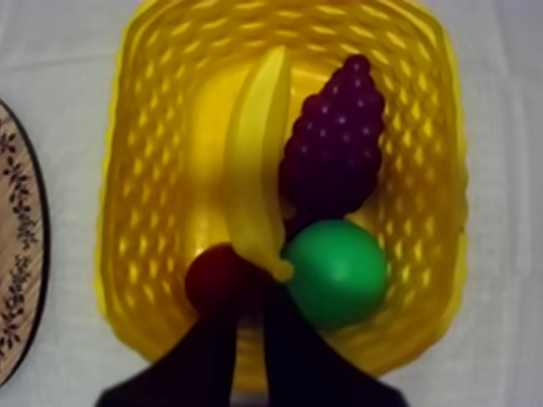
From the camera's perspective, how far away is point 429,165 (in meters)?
0.232

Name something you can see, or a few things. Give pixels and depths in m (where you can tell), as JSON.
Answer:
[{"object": "small red fruit", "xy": [215, 276], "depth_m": 0.259}, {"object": "green pear", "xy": [335, 271], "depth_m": 0.236}, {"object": "yellow basket", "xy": [124, 162], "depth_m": 0.213}, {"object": "yellow banana", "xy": [254, 162]}]

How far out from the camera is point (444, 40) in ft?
0.675

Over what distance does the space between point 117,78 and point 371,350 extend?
0.188 meters

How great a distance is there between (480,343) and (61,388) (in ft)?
1.089

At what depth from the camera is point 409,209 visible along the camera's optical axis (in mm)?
252

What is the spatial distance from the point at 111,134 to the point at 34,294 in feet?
0.557

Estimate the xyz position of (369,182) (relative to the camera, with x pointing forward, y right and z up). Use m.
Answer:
(0.263, 0.062, 0.013)

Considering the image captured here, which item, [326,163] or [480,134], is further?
[480,134]

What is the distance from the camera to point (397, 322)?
0.222 metres

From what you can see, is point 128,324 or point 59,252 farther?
point 59,252

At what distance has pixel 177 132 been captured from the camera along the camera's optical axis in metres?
0.279

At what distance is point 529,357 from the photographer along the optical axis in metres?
0.281

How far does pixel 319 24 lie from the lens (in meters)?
0.261

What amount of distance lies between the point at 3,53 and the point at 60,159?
0.446 feet

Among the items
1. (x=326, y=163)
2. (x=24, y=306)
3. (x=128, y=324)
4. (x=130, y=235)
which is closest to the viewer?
(x=128, y=324)

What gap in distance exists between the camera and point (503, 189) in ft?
0.986

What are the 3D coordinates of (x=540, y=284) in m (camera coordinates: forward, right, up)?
(0.290, 0.220, -0.066)
